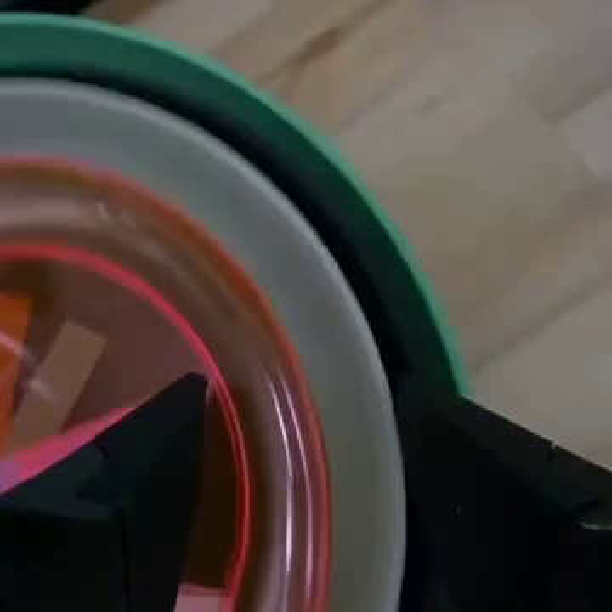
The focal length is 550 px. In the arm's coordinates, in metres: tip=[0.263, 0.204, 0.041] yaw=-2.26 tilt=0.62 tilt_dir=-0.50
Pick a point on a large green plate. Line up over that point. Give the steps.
Large green plate: at (385, 271)
Where the gripper would land: (322, 425)
Error right in the image ≈ 0.017 m
Error up in the image ≈ 0.032 m
Image right, in the arm's axes = (cos(yaw), sin(yaw)) = (cos(-2.26), sin(-2.26)) = (-0.636, -0.772)
Image up, in the arm's axes = (-sin(yaw), cos(yaw)) = (0.772, -0.636)
Move = error right · image right + error up · image up = 0.017 · (-0.636, -0.772) + 0.032 · (0.772, -0.636) = (0.014, -0.033) m
New position = tip + move = (0.263, 0.204) + (0.014, -0.033) = (0.277, 0.171) m
Distance to move = √(0.014² + (-0.033)²) = 0.036 m
Lined up before the move (within 0.02 m)? 0.036 ≥ 0.02, so no
